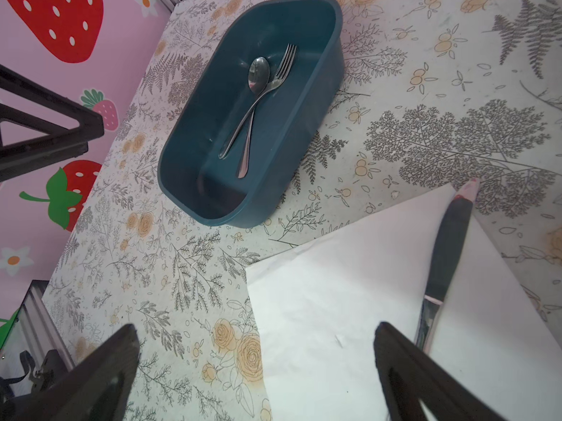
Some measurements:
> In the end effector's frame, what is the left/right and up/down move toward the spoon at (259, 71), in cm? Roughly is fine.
Go 1 cm to the right and 9 cm up.
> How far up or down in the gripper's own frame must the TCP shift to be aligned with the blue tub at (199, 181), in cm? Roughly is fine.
Shift 4 cm down.
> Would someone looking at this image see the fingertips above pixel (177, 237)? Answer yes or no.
No.
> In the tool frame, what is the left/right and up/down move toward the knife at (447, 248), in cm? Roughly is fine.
To center the knife at (447, 248) on the tool axis, the gripper moves 14 cm to the right and 2 cm down.
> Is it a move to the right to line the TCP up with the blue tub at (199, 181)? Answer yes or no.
no
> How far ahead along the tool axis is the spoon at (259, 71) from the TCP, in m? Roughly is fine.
The spoon at (259, 71) is 0.31 m ahead.
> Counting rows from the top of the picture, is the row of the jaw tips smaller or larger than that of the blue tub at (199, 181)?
The row number is larger for the jaw tips.
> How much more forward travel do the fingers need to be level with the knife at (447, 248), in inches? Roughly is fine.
Looks like 3 in.
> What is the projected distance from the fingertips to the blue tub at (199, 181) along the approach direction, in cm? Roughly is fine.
25 cm along the approach axis.
